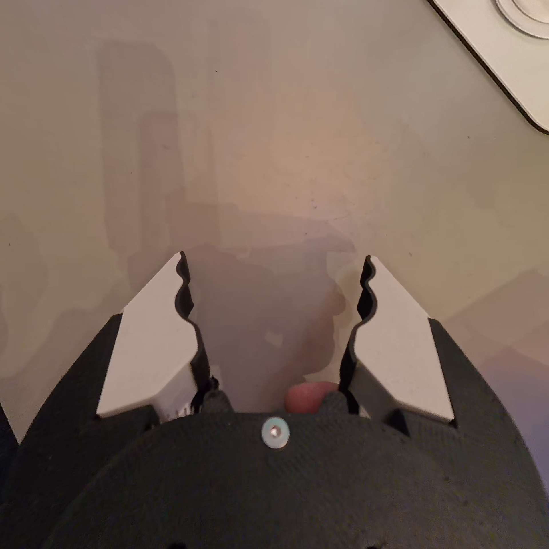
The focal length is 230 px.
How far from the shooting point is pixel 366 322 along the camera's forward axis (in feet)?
0.269

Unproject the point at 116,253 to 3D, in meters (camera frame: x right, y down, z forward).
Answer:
(-0.100, -0.013, 0.146)

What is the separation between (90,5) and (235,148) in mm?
155

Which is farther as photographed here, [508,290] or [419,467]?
[508,290]

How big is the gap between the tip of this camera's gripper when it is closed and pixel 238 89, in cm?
12.8

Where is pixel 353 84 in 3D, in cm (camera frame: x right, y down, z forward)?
(6.2, -14.9, 18.1)

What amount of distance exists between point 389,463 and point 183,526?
0.127ft

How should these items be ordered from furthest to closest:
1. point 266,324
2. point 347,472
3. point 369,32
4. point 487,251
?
point 369,32
point 487,251
point 266,324
point 347,472

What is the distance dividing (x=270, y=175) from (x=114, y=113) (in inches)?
4.57

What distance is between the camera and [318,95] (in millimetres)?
176

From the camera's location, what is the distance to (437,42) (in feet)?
0.636

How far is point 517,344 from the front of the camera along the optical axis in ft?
0.519

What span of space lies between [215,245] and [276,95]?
124mm

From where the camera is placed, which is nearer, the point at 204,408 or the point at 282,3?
the point at 204,408

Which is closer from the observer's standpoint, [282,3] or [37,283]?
[37,283]

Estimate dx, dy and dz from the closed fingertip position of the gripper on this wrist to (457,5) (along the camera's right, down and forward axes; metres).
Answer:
(0.156, -0.216, 0.045)

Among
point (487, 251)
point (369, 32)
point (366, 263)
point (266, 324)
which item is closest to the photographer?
point (366, 263)

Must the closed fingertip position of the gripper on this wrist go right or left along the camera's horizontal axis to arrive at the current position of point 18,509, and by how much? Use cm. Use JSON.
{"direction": "left", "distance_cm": 4.8}

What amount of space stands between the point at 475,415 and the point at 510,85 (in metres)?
0.272

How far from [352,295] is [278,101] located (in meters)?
0.153

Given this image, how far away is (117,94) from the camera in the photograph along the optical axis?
0.162 meters

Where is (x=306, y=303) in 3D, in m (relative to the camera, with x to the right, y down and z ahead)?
(0.021, 0.019, 0.151)

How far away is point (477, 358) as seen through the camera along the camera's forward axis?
0.507ft

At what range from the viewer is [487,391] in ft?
0.202

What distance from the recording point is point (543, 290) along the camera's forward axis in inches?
6.55

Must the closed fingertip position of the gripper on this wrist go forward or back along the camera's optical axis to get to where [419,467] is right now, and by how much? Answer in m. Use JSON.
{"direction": "back", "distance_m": 0.108}

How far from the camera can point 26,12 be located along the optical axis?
165 mm
